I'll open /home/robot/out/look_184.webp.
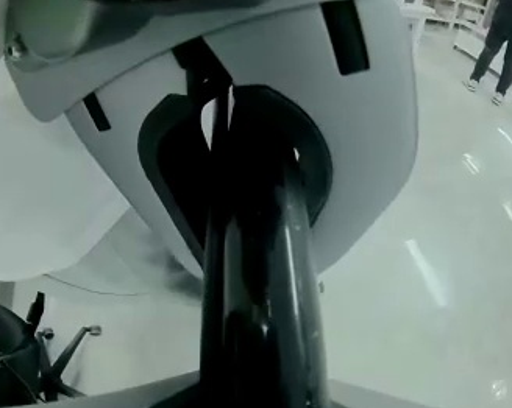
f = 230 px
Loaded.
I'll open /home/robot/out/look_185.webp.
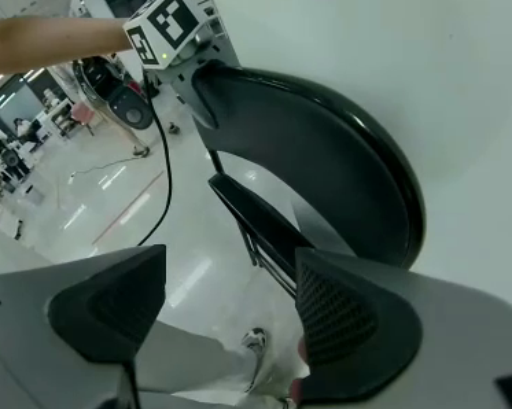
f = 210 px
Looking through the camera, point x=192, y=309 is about 1096 millimetres away.
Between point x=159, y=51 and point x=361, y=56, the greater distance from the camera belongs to point x=159, y=51.
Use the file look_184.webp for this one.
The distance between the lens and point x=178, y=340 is 940 millimetres.
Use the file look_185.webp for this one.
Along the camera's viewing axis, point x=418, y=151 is 160 millimetres out.
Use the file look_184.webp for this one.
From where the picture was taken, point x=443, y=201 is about 1171 millimetres away.
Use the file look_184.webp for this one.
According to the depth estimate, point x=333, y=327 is 875 millimetres from the camera.
